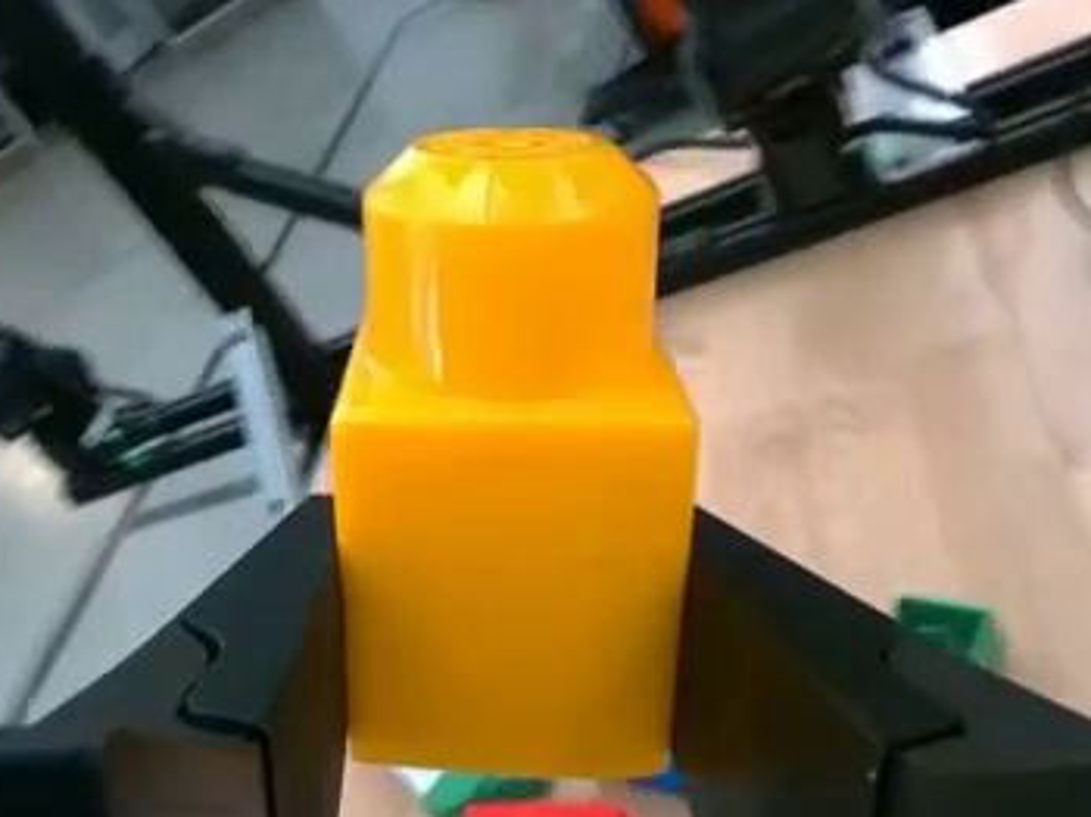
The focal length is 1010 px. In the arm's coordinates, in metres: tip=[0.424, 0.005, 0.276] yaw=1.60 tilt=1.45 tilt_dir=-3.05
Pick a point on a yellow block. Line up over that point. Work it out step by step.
Yellow block: pixel (512, 438)
Spot straight below the gripper: (504, 539)
Gap right in the image ≈ 0.011 m
Gap up in the image ≈ -0.015 m, ignoring height (the point only appears above the landing spot because of the viewpoint)
Image right, in the arm's axes = (cos(yaw), sin(yaw)) = (cos(1.60), sin(1.60)) = (-0.029, 1.000)
Image up, in the arm's axes = (-sin(yaw), cos(yaw)) = (-1.000, -0.029)
Move = gap right × image right + gap up × image up = 0.011 × (-0.029, 1.000) + (-0.015) × (-1.000, -0.029) = (0.015, 0.011) m
Target = tip + move = (0.424, 0.005) + (0.015, 0.011) = (0.439, 0.016) m
Length of the move = √(0.015² + 0.011²) = 0.019 m
Lined up before the move (within 0.02 m)? 0.019 < 0.02, so yes
